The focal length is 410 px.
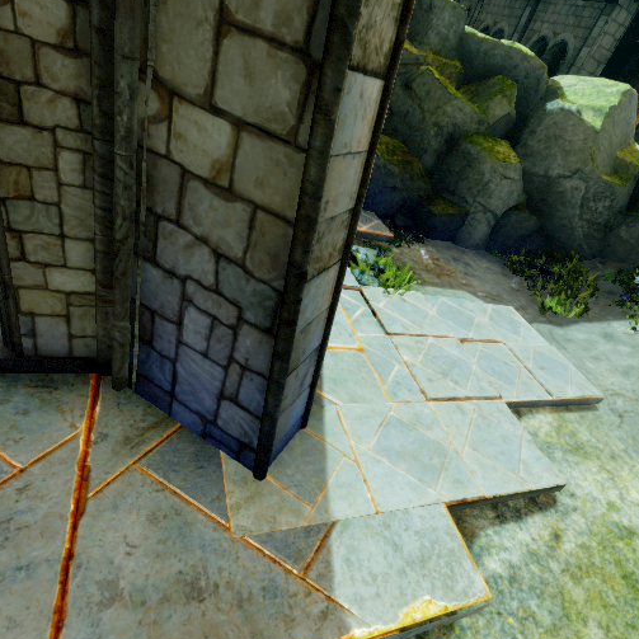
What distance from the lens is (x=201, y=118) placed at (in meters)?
2.13

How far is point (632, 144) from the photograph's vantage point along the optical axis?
394 inches

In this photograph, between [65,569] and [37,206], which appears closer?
[65,569]

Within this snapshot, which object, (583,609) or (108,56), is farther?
(583,609)

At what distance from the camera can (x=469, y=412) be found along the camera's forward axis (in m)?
4.54

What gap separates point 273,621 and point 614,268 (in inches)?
387

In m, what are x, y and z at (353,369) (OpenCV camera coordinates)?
(0.40, 0.56, 4.53)

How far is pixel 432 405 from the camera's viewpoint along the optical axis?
4.44 metres

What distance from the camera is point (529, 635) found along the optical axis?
2.93 m

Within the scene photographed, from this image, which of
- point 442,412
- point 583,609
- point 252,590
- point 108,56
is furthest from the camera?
point 442,412

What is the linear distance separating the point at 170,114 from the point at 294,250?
0.97 m

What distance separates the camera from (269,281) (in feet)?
7.68

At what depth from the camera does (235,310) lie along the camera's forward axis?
8.40 ft

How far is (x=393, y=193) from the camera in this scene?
935 cm

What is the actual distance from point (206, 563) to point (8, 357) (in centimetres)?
216

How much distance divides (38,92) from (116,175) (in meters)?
0.53

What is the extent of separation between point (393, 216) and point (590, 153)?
456 cm

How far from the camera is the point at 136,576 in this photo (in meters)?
2.42

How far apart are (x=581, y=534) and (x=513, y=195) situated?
762cm

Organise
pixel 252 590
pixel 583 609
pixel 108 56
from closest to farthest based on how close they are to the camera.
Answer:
pixel 108 56, pixel 252 590, pixel 583 609

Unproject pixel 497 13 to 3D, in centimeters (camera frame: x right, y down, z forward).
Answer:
(778, -1329, 1756)

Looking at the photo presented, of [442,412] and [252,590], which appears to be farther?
[442,412]

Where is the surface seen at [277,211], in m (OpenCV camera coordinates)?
(-0.21, -0.56, 2.13)
